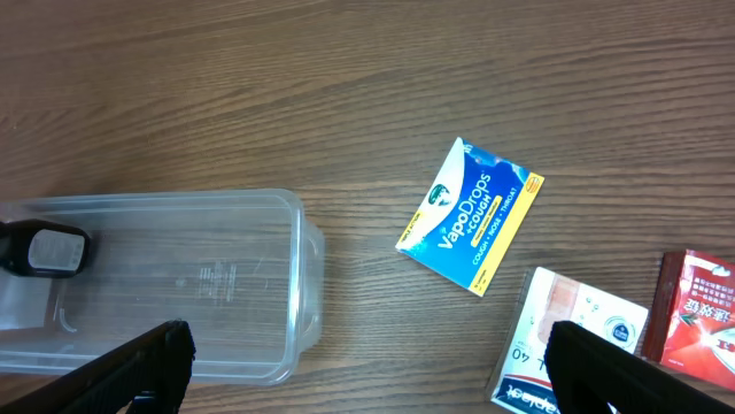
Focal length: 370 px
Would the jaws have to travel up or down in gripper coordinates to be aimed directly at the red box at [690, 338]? Down.
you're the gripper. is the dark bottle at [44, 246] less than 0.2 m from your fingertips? No.
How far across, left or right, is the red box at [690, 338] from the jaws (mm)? Right: 233 mm.
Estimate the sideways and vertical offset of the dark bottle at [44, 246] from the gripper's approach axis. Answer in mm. Left: 303 mm; down: 108 mm.
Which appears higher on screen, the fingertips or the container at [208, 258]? The container at [208, 258].
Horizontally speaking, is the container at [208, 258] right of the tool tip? No.
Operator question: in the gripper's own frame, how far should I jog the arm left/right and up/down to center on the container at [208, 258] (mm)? Left: 159 mm; down: 134 mm.
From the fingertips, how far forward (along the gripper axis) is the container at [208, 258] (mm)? 247 mm.
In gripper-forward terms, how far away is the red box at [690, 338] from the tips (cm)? 13.1 cm.
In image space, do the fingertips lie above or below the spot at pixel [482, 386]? Above.
